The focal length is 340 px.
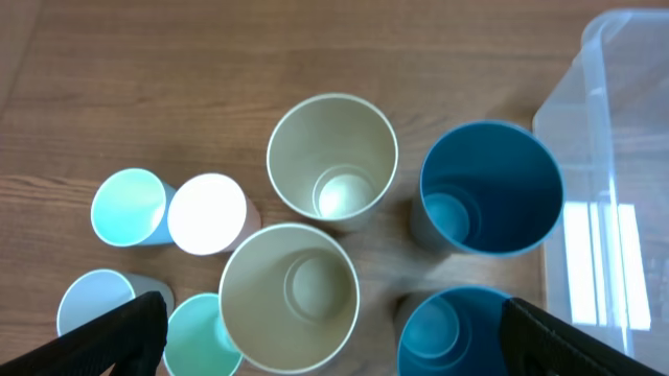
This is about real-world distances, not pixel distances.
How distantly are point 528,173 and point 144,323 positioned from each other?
25.1 centimetres

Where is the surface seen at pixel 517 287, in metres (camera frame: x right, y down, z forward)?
(0.191, 0.104, 0.353)

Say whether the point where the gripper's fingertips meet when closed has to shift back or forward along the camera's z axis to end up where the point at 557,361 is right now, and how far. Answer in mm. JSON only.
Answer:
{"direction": "back", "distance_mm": 24}

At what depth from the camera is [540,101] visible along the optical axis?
401 millimetres

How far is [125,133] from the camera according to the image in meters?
0.443

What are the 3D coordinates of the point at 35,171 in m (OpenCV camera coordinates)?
(-0.396, -0.023, 0.442)

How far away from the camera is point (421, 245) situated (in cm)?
37.3

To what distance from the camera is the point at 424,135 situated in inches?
15.90

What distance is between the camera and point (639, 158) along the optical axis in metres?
0.372

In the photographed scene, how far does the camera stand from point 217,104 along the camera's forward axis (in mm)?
440

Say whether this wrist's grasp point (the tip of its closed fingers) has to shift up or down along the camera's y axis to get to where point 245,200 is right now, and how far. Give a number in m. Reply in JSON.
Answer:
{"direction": "up", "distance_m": 0.023}

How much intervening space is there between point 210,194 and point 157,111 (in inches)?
8.08

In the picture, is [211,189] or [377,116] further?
[211,189]

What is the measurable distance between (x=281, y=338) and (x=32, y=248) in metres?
0.371

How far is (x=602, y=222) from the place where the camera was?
0.239 meters

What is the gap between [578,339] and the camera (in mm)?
69

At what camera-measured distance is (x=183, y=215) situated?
1.042 feet

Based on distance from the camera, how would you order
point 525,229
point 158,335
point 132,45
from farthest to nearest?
point 132,45, point 525,229, point 158,335

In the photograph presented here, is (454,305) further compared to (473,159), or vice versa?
(454,305)

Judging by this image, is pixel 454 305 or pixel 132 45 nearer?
pixel 454 305

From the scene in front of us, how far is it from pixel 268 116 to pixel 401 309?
27.6 cm

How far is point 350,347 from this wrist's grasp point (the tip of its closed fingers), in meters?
0.292

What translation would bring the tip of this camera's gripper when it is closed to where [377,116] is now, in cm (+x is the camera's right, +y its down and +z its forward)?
(3.1, -8.5, 14.6)

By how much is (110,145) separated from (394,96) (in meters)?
0.373

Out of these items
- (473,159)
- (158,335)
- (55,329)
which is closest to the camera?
(158,335)

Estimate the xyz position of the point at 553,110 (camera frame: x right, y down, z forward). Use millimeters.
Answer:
(221, -80, 342)

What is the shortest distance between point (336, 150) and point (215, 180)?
0.389 feet
